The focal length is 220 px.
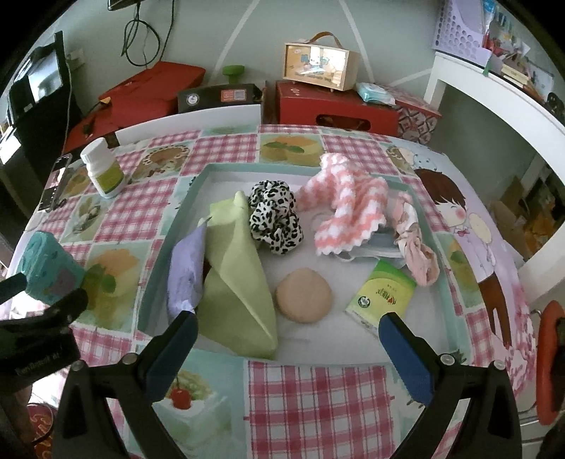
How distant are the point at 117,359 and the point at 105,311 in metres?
0.061

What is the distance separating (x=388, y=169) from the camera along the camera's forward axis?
338 millimetres

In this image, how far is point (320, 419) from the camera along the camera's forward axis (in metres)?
0.137

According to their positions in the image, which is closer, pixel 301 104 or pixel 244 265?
pixel 244 265

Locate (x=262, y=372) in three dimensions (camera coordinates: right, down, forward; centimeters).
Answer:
(-2.0, 10.4, 16.2)

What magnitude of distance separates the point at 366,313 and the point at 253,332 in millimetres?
95

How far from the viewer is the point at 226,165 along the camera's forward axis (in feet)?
0.907

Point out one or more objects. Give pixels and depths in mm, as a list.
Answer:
- shallow mint tray (176, 226): 217 mm
- pale pink scrunchie (417, 243): 179 mm

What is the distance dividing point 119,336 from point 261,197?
0.218 metres

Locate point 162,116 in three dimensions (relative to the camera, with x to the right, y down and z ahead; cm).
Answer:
(-30.5, -32.7, 39.5)

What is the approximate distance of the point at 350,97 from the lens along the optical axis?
1.576ft

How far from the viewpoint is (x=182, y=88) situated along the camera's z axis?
0.401 meters

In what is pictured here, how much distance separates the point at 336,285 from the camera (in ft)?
0.683

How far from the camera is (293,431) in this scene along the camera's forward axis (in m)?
0.130

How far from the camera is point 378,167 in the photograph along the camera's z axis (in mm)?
339

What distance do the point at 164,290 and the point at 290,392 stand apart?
152mm

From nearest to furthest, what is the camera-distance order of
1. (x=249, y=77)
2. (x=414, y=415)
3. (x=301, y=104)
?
(x=414, y=415), (x=301, y=104), (x=249, y=77)

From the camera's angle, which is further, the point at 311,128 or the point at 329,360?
the point at 311,128
